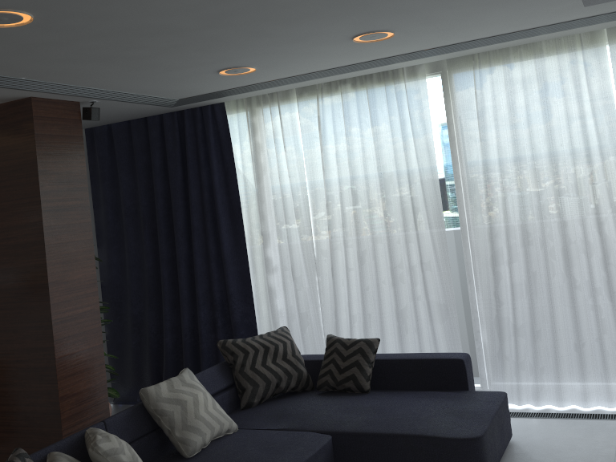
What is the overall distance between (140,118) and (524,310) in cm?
367

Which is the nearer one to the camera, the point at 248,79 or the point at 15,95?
the point at 15,95

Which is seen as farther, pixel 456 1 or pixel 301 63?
pixel 301 63

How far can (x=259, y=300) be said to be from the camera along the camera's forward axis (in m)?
6.09

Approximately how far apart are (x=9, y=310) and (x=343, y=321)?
248cm

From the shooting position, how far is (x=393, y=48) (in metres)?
4.50

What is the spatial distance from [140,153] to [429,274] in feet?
9.26

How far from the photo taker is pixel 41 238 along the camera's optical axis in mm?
4811

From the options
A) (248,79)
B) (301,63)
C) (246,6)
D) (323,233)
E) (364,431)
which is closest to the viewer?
(246,6)

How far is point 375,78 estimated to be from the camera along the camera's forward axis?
18.0ft

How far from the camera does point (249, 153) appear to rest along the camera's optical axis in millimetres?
6064

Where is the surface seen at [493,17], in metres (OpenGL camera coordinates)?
(1.06, 1.22, -3.93)

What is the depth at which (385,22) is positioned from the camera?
378 cm

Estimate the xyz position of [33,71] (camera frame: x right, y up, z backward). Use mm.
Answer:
(-1579, 914, -4019)

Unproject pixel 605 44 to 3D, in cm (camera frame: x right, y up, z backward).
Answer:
(203, 127, -471)

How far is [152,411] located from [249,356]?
1.01 metres

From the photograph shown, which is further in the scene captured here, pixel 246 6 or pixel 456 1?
pixel 456 1

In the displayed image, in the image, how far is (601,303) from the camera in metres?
4.88

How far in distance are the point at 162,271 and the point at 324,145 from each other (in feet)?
6.23

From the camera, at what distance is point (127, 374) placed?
21.9ft

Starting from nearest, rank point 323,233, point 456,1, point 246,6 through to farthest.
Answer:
point 246,6 → point 456,1 → point 323,233

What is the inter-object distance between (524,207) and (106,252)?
380 centimetres

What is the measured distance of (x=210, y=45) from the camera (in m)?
3.85
